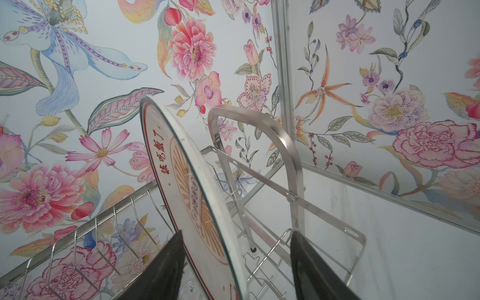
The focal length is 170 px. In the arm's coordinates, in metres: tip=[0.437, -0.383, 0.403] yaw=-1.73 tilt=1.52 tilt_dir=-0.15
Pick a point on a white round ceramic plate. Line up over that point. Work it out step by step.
White round ceramic plate: at (190, 193)
Going straight down, the gripper lands at: (236, 243)
Offset right in the picture ~ -0.058 m
Offset up in the picture ~ 0.082 m
Picture right, in the arm's axes = (cos(yaw), sin(yaw)) = (cos(-1.73), sin(-1.73)) = (-0.159, -0.987)
Picture up, in the arm's axes = (-sin(yaw), cos(yaw)) = (0.987, -0.159)
Move = offset right * picture right + offset up * picture up = -0.058 * (-0.159, -0.987) + 0.082 * (0.987, -0.159) = (0.090, 0.044) m
Goal = tip + move = (0.437, -0.383) + (0.090, 0.044) = (0.527, -0.339) m
Length of the move = sqrt(0.090**2 + 0.044**2) = 0.100 m
Lined up before the move (within 0.02 m)? 0.100 >= 0.02, so no
